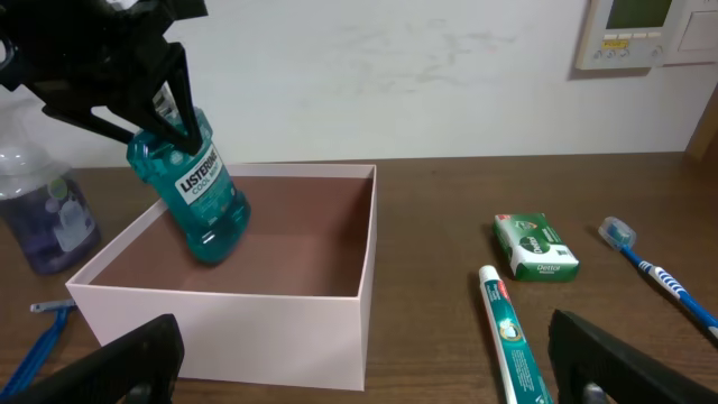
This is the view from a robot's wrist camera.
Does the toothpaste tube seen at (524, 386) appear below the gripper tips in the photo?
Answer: yes
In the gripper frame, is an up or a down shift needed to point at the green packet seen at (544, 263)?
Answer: down
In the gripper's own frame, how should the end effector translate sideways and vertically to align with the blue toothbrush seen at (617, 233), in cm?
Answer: 28.1 centimeters to the right / 12.3 centimeters down
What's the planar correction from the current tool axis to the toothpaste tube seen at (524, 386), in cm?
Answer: 11.3 centimeters to the right / 14.3 centimeters down
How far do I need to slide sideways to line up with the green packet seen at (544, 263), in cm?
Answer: 17.5 centimeters to the right
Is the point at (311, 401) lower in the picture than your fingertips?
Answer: yes
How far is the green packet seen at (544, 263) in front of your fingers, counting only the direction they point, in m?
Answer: 0.213 meters
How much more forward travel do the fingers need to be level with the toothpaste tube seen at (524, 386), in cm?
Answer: 9.8 centimeters
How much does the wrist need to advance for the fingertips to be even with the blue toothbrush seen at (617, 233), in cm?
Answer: 27.0 centimeters
